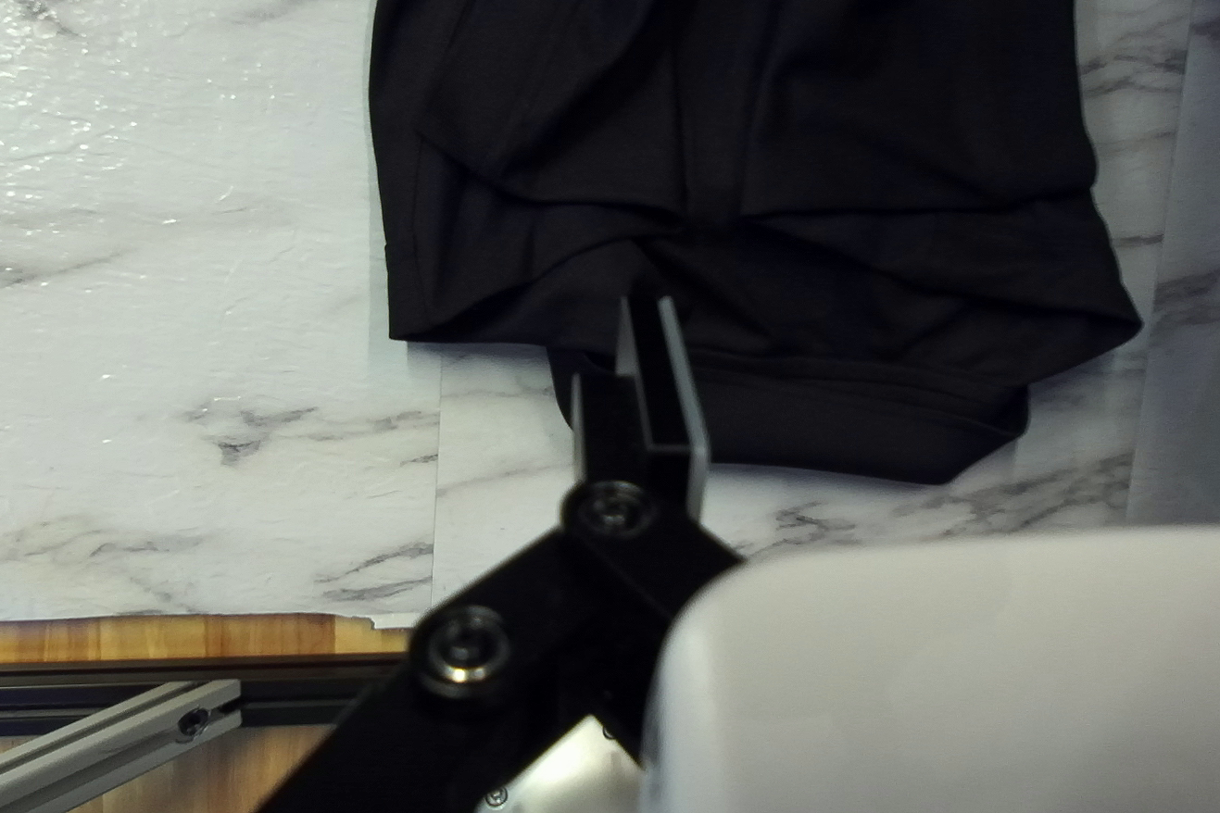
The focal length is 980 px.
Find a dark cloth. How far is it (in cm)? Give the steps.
Pixel: (727, 103)
Edges: (375, 147), (1091, 147)
Span in the image = 1091 − 375 = 716 px
Physical span ≈ 27.8 cm
Distance = focal length × physical span ÷ span in the image = 980 × 27.8 ÷ 716 = 38.1 cm
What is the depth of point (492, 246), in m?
0.360
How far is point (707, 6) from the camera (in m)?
0.372
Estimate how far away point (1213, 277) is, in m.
0.427
